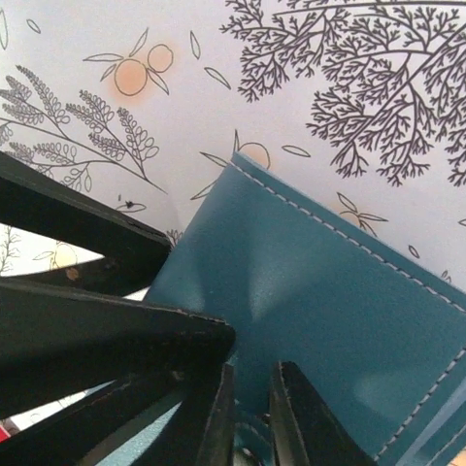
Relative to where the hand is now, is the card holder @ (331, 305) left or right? right
